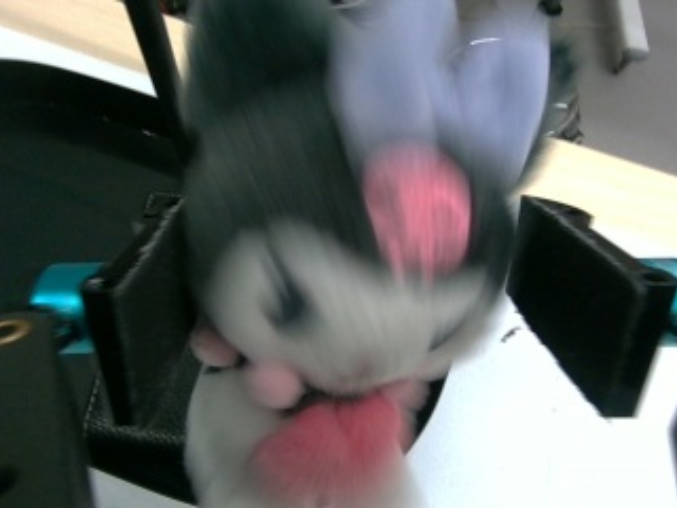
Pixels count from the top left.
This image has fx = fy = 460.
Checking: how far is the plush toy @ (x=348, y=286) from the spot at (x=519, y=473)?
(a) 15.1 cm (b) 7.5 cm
(a) 15.1 cm

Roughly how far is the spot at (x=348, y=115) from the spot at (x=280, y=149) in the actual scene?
1.3 cm

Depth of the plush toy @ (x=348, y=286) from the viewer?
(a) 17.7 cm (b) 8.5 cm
(b) 8.5 cm

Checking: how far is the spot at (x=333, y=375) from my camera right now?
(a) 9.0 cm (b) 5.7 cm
(a) 9.0 cm

